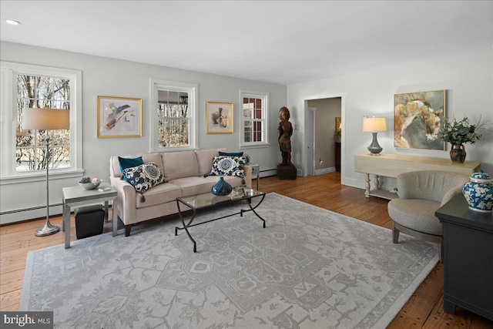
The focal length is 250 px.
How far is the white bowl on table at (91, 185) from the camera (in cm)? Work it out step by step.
Edge pixels: (79, 184), (101, 183)
Actual span ≈ 26.9 cm
Span in pixels = √((101 - 79)² + (184 - 183)²) = 22 px
Depth = focal length · actual span / span in pixels = 250 · 26.9 / 22 = 305.7 cm
